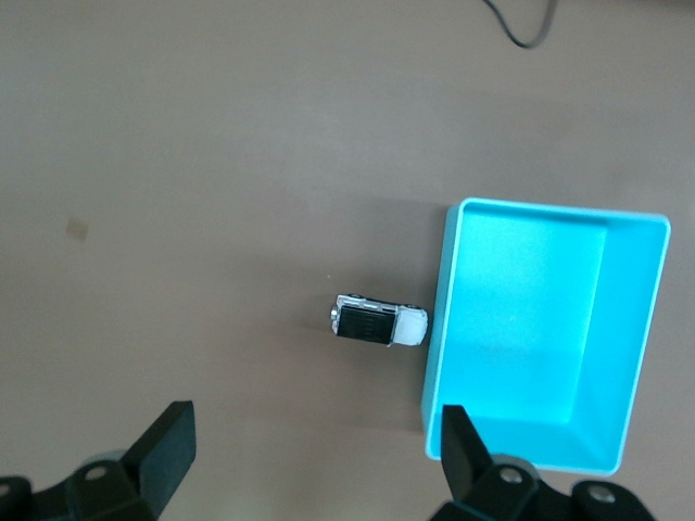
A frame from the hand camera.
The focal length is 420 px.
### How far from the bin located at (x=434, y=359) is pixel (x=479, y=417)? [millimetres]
roughly 164 millimeters

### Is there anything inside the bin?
No, the bin is empty.

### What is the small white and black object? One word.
Car

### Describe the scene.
A small white toy vehicle with a black top sits on a plain greyish surface, just left of an empty bright blue bin. Two black gripper fingers reach in from the bottom edge, and part of a dark cable shows at the top.

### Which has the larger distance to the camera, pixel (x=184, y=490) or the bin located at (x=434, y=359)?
pixel (x=184, y=490)

